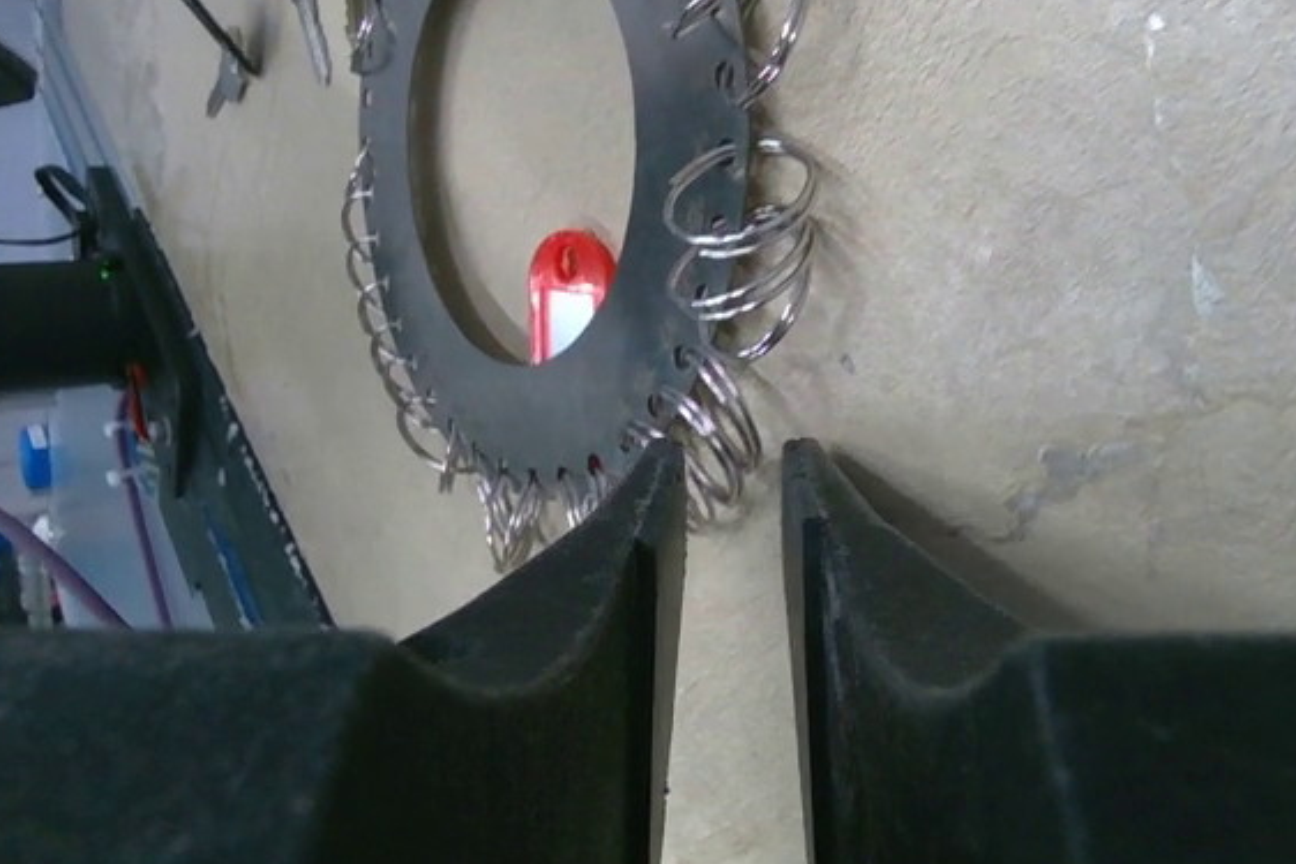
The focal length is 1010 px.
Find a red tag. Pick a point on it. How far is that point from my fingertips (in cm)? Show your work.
Where the fingertips would meet: at (734, 457), depth ≈ 15.0 cm
Red tag: at (573, 268), depth ≈ 18.7 cm
Forward = object depth - fingertip depth = 18.7 - 15.0 = 3.7 cm
Right of the fingertips ≈ -3.0 cm
Down from the fingertips ≈ -3.1 cm
Distance = sqrt(forward^2 + right^2 + down^2) = sqrt(3.7^2 + (-3.0)^2 + (-3.1)^2) = 5.7 cm
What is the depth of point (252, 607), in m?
0.403
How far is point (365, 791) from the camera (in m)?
0.034
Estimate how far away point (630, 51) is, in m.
0.165
